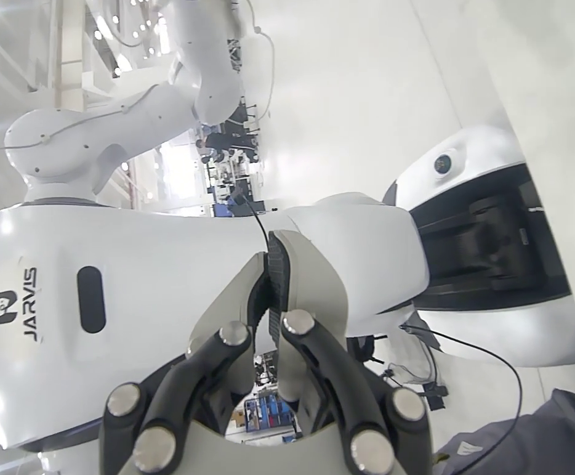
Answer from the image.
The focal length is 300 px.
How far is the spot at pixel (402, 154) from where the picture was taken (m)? Approximately 1.583 m
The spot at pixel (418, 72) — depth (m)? Approximately 1.424 m
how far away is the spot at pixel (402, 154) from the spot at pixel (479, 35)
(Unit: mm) Approximately 1398 mm
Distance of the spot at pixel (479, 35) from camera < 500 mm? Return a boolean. True
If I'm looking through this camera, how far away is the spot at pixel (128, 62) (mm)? Approximately 5268 mm
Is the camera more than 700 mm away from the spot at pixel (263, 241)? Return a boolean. False
